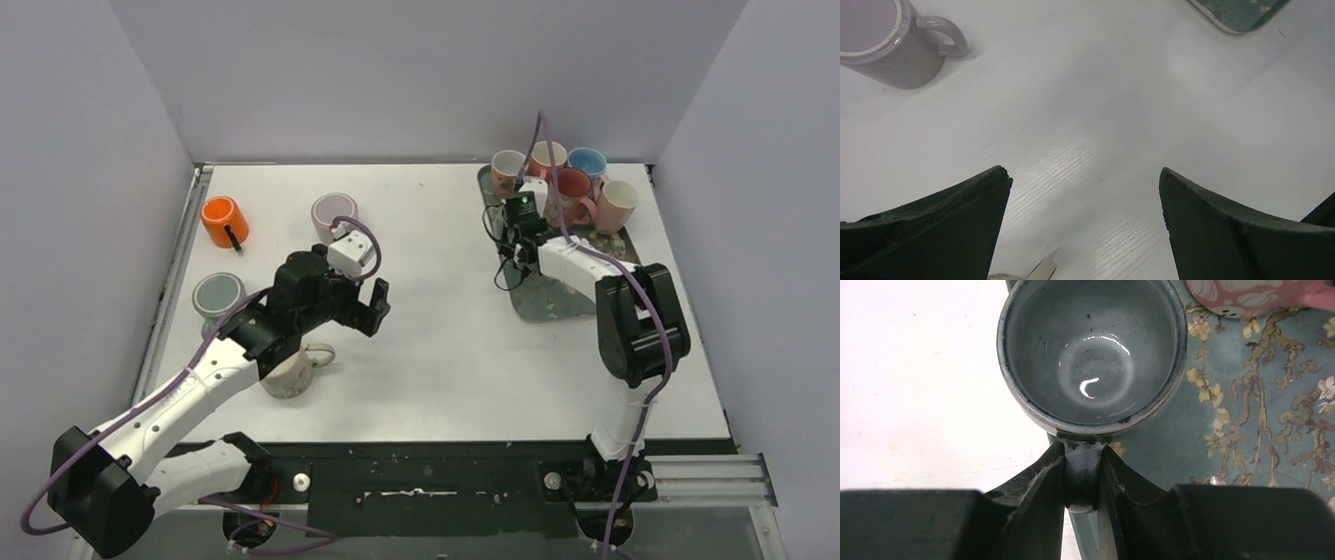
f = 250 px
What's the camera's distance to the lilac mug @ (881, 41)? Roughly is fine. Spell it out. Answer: Twenty-six centimetres.
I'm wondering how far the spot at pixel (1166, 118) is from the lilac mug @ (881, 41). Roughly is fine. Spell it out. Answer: Thirty-three centimetres.
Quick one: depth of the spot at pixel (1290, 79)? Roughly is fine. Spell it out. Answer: Thirty-six centimetres.
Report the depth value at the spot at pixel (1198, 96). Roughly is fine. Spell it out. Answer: Thirty-five centimetres.
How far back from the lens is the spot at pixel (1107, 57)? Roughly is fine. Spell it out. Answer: Thirty-five centimetres.
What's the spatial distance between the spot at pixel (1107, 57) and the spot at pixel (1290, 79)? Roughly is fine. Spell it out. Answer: Twenty-seven centimetres.
